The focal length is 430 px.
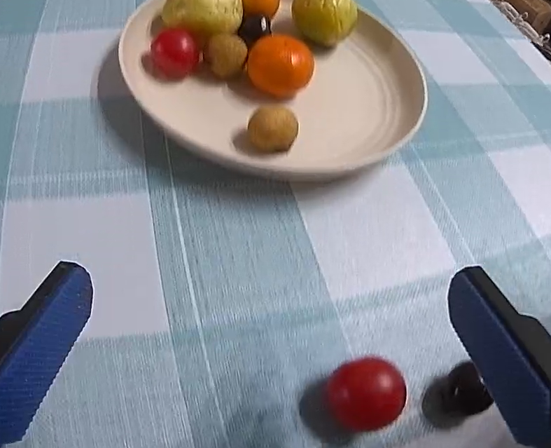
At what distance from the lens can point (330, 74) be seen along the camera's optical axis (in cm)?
32.5

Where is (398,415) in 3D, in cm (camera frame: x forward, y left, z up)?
(17.6, -5.4, -8.8)

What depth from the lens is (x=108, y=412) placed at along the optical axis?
174 mm

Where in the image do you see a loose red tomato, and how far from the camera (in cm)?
(365, 392), 17.4 cm

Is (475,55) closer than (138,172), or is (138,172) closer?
(138,172)

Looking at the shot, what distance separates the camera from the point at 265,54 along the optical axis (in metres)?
0.274

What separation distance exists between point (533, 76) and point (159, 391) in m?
0.486

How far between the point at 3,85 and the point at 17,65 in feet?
0.079

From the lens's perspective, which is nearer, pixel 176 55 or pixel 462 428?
pixel 462 428

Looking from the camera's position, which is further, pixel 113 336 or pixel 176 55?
pixel 176 55

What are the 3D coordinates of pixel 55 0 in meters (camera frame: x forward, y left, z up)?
(0.323, 0.208, 0.199)

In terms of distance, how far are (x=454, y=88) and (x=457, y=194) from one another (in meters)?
0.131

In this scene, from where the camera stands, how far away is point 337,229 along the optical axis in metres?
0.254

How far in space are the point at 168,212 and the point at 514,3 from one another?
191.5 centimetres

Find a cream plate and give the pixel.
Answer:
(352, 152)

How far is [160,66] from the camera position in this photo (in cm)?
27.6

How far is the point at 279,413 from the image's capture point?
19.1 centimetres

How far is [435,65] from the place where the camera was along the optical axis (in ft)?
1.234

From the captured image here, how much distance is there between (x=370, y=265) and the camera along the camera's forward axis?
0.246m

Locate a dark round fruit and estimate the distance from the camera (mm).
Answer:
(457, 392), 193 mm
